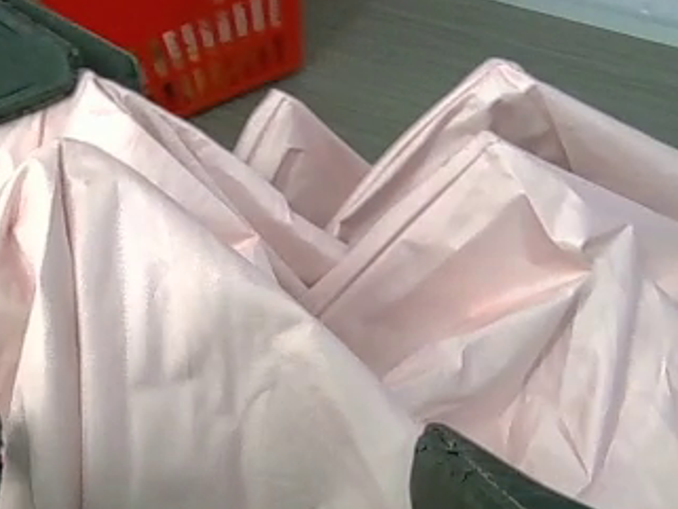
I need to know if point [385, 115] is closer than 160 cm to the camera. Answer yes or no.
Yes

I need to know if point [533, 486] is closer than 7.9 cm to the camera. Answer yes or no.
No

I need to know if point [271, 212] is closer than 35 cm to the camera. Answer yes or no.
Yes

